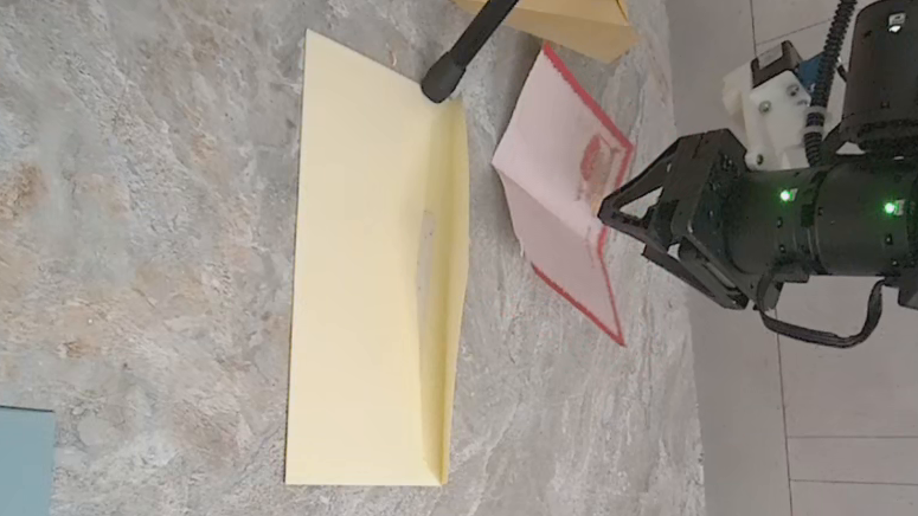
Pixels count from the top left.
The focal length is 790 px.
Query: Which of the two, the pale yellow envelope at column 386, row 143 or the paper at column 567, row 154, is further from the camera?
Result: paper
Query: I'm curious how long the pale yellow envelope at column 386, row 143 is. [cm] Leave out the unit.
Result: 21.6
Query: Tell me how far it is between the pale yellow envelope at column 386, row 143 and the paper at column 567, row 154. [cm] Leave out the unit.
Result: 17.6
